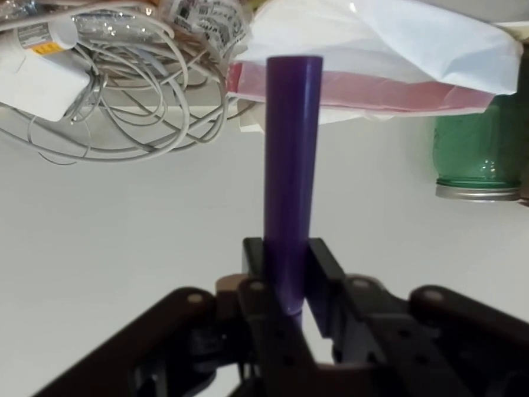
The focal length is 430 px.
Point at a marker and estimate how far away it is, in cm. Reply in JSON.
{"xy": [293, 159], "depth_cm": 13.9}
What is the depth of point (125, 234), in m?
0.556
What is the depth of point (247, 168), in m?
0.547
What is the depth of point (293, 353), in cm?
9.0
